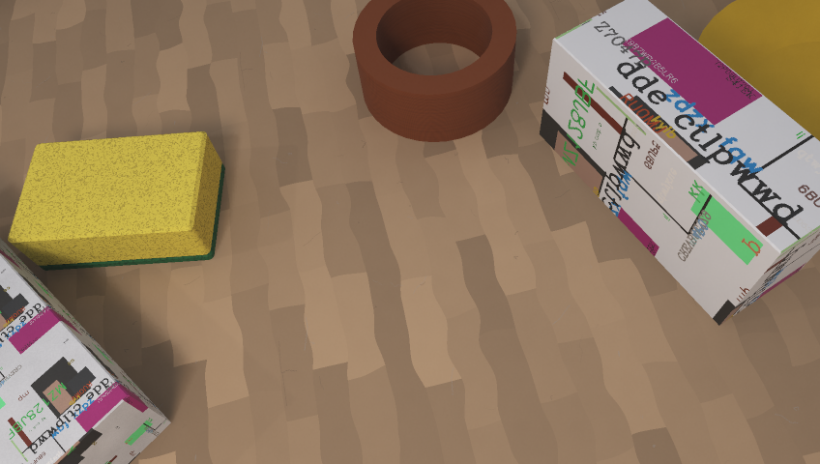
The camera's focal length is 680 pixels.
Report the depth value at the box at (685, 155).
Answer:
Close to 33.3 centimeters.
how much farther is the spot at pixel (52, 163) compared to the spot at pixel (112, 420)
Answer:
Roughly 9.2 centimeters.
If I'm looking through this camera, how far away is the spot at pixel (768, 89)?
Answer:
Looks like 45.3 centimeters.
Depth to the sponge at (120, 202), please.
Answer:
I'd say 40.4 centimeters.
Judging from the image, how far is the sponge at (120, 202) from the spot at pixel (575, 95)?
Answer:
About 27.4 centimeters, straight-line.
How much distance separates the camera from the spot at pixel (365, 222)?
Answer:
43.1 centimeters from the camera.
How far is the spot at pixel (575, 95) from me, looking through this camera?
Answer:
I'd estimate 38.8 centimeters.
